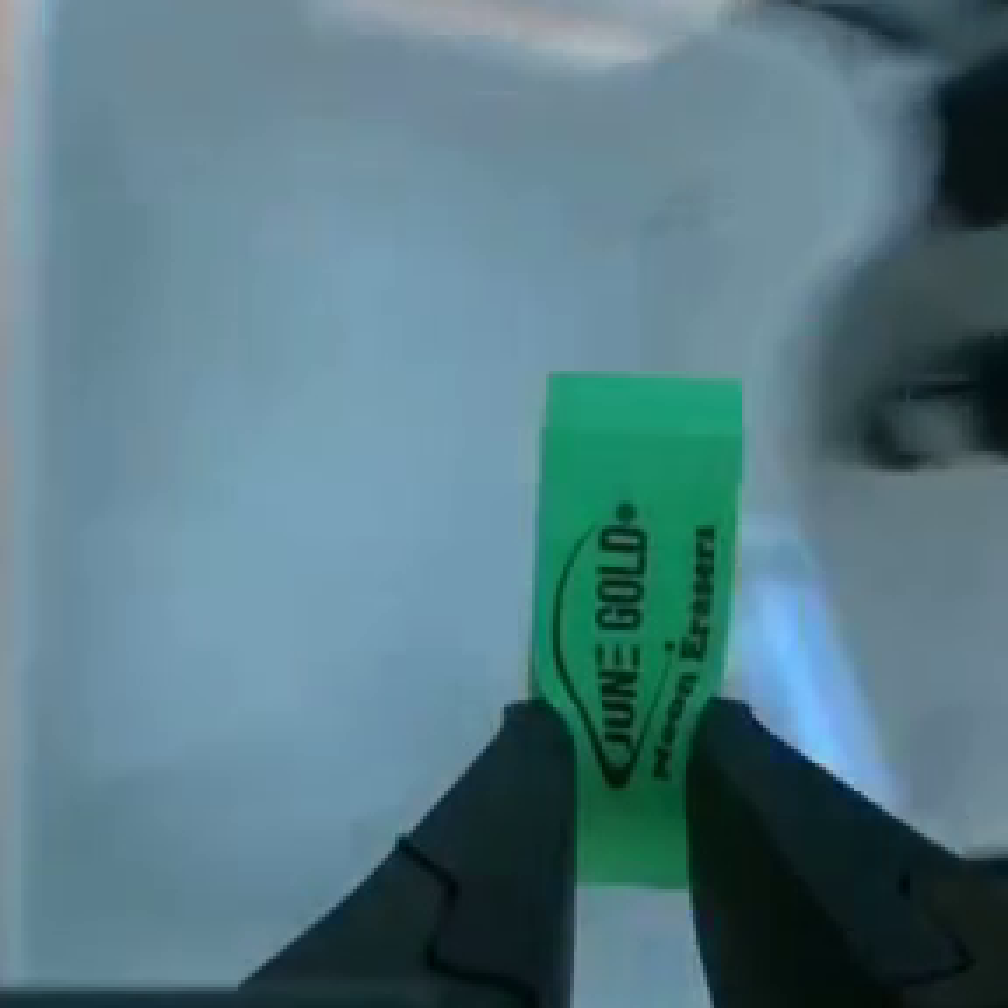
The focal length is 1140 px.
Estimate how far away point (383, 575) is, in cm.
26.2
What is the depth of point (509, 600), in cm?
27.2
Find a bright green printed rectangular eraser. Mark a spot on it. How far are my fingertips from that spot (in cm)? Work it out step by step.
Where the fingertips would meet: at (632, 762), depth ≈ 11.0 cm
Bright green printed rectangular eraser: at (645, 673), depth ≈ 10.1 cm
Ahead = object depth - fingertip depth = 10.1 - 11.0 = -0.9 cm
Right of the fingertips ≈ 0.1 cm
Down from the fingertips ≈ -0.9 cm
Straight-line distance = √(ahead² + right² + down²) = √((-0.9)² + 0.1² + (-0.9)²) = 1.3 cm
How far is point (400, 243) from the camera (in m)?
0.249
